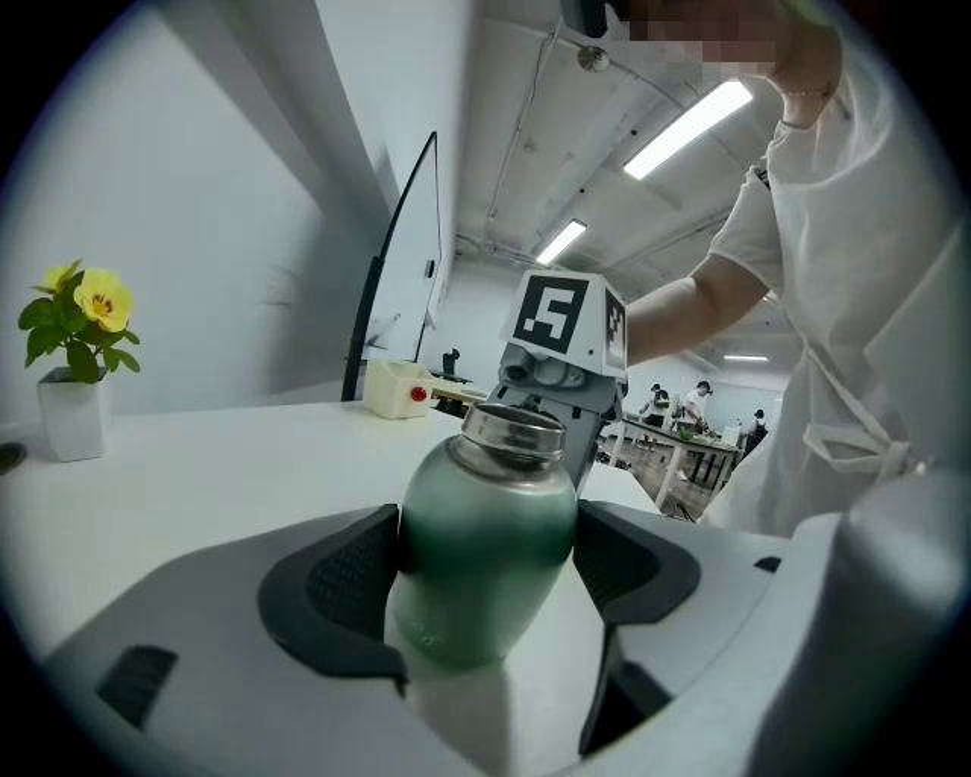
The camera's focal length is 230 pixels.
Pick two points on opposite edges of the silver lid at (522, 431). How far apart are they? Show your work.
Actual span ≈ 3.9 cm
Opposite edges: (465, 419), (563, 441)
Span in the image = √((563 - 465)² + (441 - 419)²) = 100 px
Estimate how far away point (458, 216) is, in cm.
300.8
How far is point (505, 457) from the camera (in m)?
0.082
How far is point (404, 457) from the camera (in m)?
0.280
